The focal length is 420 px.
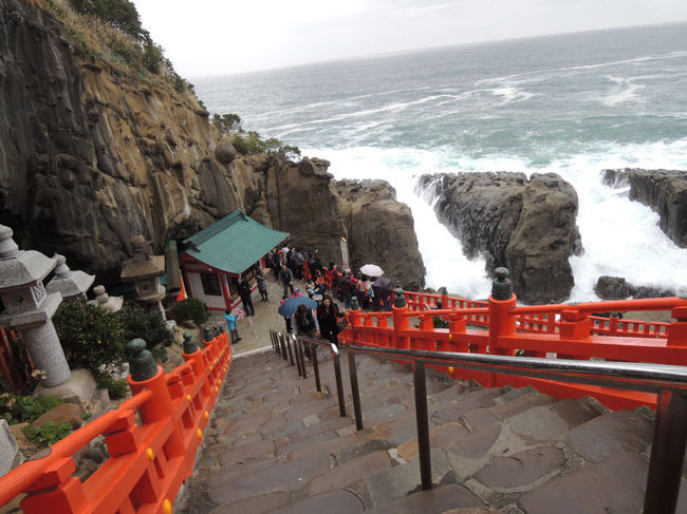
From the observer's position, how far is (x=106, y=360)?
768cm

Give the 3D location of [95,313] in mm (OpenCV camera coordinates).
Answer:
(-4608, 1061, 7812)

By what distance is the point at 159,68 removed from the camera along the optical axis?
63.1 ft

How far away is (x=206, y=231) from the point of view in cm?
1620

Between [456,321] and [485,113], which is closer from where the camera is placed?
[456,321]

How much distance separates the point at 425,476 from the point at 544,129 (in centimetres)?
5550

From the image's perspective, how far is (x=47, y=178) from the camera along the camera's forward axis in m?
10.2

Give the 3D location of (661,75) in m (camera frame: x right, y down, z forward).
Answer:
(55.93, -32.01, 74.00)

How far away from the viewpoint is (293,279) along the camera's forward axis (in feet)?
60.3

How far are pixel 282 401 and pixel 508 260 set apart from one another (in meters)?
19.6

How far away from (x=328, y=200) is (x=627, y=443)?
20.8 metres

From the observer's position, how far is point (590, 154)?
39438mm

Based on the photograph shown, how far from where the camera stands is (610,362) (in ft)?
5.18

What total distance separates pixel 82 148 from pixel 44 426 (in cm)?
807

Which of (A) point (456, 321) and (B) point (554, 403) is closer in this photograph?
(B) point (554, 403)

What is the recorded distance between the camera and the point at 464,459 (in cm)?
271

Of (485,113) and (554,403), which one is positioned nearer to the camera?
(554,403)

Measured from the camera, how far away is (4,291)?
603 cm

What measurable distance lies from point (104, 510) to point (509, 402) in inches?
119

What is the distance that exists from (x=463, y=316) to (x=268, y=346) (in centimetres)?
820

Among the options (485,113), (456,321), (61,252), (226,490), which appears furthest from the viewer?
(485,113)

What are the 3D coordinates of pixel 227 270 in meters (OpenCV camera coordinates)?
(-4.10, 0.49, 14.90)

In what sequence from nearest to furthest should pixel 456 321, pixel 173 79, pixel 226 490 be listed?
pixel 226 490 → pixel 456 321 → pixel 173 79
